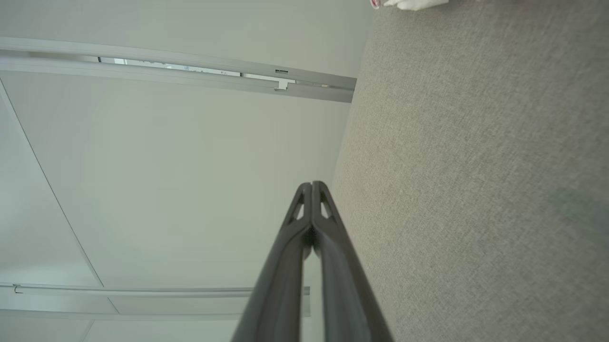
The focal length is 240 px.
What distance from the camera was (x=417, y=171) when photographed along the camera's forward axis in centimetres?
21.0

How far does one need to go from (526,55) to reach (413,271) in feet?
0.58

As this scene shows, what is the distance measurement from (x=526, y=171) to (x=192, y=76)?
1.996ft

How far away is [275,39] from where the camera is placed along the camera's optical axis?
51.3 cm

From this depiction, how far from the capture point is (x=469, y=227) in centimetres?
15.6

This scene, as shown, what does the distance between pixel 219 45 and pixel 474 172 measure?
0.55 metres

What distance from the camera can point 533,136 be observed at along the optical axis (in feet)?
0.40

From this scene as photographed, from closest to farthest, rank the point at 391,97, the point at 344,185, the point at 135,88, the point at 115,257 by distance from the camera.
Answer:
1. the point at 391,97
2. the point at 344,185
3. the point at 135,88
4. the point at 115,257

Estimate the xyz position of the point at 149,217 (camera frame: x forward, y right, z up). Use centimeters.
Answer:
(64.4, -42.6, -13.2)

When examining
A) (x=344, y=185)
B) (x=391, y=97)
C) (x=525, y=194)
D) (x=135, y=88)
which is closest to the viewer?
(x=525, y=194)

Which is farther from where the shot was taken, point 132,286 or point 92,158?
point 132,286

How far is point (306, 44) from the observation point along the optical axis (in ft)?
1.75

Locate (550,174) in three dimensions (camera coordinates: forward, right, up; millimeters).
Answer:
(113, 125, -2)

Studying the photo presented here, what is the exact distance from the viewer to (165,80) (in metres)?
0.54

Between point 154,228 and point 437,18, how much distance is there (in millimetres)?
763

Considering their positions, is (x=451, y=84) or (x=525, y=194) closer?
(x=525, y=194)

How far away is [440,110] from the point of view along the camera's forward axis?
0.616ft

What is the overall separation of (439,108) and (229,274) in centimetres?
85.9

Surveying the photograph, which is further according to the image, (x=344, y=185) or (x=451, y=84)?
(x=344, y=185)

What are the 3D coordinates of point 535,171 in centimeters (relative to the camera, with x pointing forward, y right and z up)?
(12.0, 12.4, 0.0)

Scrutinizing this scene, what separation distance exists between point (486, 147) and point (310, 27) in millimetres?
497

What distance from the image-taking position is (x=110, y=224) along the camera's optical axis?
2.100 feet

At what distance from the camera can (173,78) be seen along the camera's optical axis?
543 millimetres
